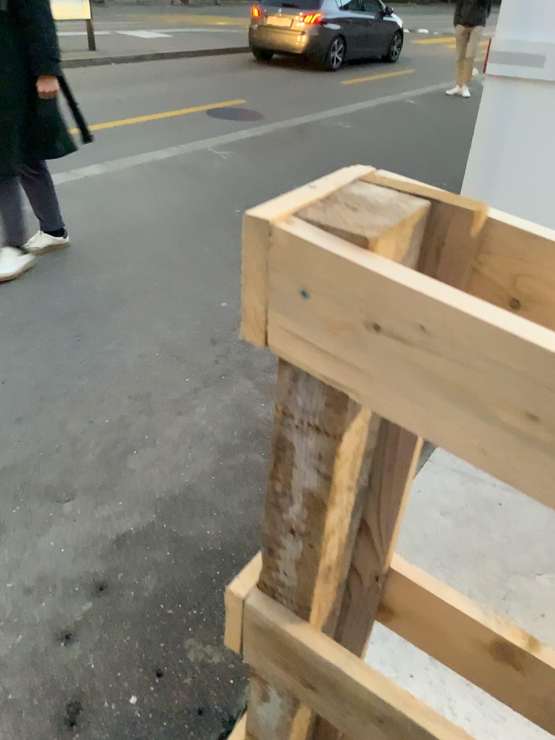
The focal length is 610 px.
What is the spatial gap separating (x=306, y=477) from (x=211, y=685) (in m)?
0.85

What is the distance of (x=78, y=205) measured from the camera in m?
4.06

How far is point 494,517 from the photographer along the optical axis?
5.68ft

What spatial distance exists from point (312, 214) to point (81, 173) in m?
4.57

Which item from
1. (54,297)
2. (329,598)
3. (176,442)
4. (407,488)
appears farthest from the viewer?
(54,297)

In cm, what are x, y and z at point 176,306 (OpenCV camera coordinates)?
(-47, -26, 285)

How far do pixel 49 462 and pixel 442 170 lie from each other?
2.63 meters

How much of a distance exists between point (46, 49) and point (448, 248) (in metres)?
2.71

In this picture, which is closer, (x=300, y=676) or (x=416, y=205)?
(x=416, y=205)

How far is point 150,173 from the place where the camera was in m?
4.73

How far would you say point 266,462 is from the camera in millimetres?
1848

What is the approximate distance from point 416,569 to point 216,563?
32.1 inches

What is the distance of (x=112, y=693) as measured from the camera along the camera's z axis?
50.1 inches

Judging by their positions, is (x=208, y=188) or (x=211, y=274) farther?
(x=208, y=188)

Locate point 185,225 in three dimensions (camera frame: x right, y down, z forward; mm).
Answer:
(-567, -847, 3799)

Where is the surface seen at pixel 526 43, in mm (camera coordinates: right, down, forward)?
(1099, -1402, 2695)

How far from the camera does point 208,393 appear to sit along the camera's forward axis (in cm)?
225

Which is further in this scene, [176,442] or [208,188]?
[208,188]

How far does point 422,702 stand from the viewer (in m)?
1.31

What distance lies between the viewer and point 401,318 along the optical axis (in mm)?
482

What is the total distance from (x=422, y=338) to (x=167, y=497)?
142 centimetres

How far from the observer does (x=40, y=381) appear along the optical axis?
89.9 inches

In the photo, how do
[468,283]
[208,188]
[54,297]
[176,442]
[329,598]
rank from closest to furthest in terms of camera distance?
[468,283], [329,598], [176,442], [54,297], [208,188]
